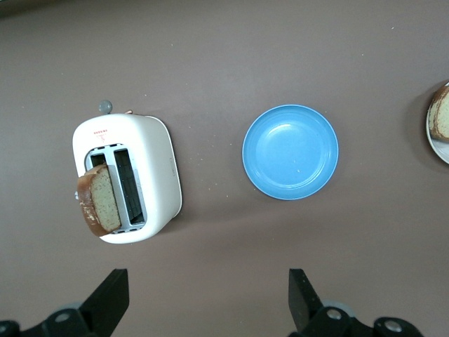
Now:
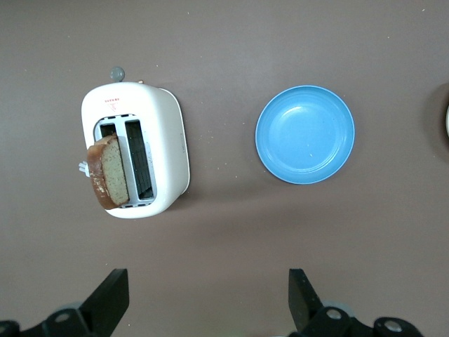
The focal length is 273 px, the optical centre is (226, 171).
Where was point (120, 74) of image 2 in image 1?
[108, 106]
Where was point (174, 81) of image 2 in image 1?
[162, 108]
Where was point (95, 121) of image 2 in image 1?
[85, 152]
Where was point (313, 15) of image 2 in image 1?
[289, 39]
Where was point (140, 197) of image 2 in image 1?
[132, 222]
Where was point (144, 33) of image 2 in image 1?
[132, 65]
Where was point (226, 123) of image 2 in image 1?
[214, 145]
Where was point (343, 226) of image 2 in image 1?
[336, 239]
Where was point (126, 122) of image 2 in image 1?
[115, 151]
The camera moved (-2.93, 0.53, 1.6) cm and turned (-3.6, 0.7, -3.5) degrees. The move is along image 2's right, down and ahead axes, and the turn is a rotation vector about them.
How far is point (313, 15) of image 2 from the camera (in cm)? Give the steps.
Same point in image 1: (289, 39)
Lens distortion: small
With the camera's turn undone = (289, 39) rotated by (3.6, -0.7, 3.5) degrees = (296, 22)
Disparity in x = 296 - 313 = -17 px
Pixels from centre = 296 - 226 = 70 px
Depth = (focal length * move right - pixels from centre * move ahead) / disparity = (273 * (-2.93) - 70 * 1.6) / (-17) = (-799.89 - 112) / (-17) = -911.89 / (-17) = 53.6 cm
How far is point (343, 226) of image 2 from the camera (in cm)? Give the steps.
Same point in image 1: (336, 239)
Lens distortion: small
With the camera's turn undone = (336, 239) rotated by (3.6, -0.7, 3.5) degrees = (327, 227)
Disparity in x = 327 - 343 = -16 px
Pixels from centre = 327 - 226 = 101 px
Depth = (focal length * move right - pixels from centre * move ahead) / disparity = (273 * (-2.93) - 101 * 1.6) / (-16) = (-799.89 - 161.6) / (-16) = -961.49 / (-16) = 60.1 cm
